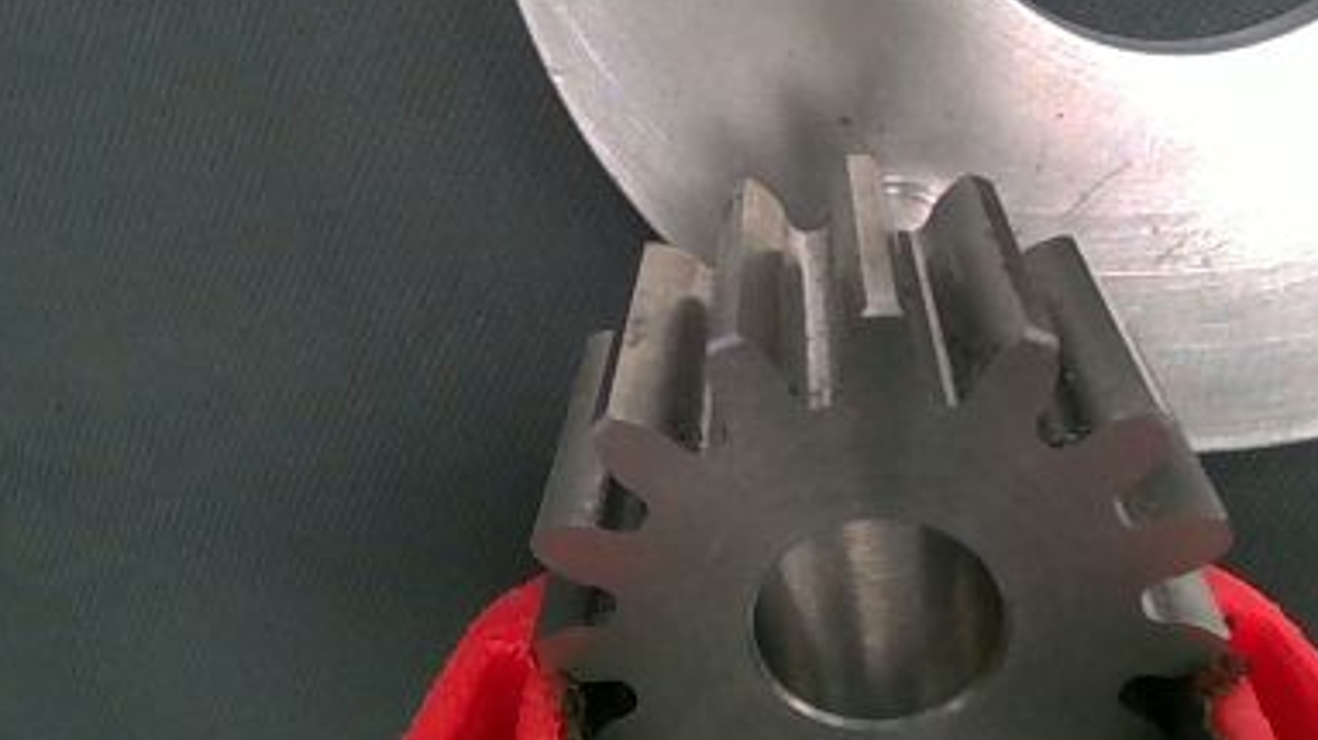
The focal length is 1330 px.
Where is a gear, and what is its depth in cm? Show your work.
Pixel: (882, 514)
Edges: (602, 681), (1144, 374)
Size in pixels = sqrt((1144 - 602)**2 + (681 - 374)**2) = 623 px
Physical size ~ 3.7 cm
Depth = focal length * physical size / size in pixels = 1330 * 3.7 / 623 = 7.9 cm
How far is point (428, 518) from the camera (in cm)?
16.5
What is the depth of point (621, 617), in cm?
7.9
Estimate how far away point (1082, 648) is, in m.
0.078
